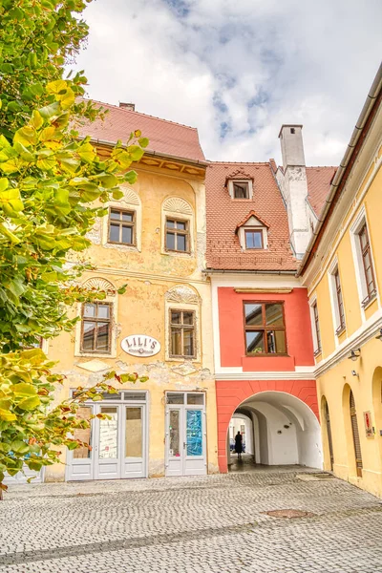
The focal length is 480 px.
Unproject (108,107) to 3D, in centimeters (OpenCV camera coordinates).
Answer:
(-326, -706, 1880)

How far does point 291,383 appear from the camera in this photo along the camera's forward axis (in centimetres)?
1589

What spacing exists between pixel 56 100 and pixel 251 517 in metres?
8.00

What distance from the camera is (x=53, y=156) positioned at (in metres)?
2.17

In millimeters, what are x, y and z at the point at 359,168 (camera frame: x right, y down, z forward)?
(3618, -2532, 10227)

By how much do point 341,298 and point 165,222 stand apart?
6792 mm

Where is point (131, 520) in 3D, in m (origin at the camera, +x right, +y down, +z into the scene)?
(-1.03, 4.04, 8.20)

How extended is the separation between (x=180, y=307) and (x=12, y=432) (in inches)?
531

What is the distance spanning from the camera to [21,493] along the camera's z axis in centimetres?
1169

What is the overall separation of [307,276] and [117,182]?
14.1m

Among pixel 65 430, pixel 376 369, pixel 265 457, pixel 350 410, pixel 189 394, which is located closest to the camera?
pixel 65 430

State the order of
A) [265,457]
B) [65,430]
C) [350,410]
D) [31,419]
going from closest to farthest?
[31,419]
[65,430]
[350,410]
[265,457]

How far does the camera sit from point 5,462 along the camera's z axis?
2.53 metres

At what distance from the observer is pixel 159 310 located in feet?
51.3

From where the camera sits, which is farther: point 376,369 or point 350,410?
point 350,410

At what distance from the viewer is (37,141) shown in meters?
2.13

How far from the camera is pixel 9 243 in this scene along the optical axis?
2.20 metres

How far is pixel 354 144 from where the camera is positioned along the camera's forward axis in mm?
9648

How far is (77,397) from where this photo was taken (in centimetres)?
325

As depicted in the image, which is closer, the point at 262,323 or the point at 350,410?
the point at 350,410

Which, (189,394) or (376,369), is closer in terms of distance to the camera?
(376,369)

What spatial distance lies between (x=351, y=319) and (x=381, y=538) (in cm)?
587

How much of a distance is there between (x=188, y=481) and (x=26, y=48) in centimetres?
1207
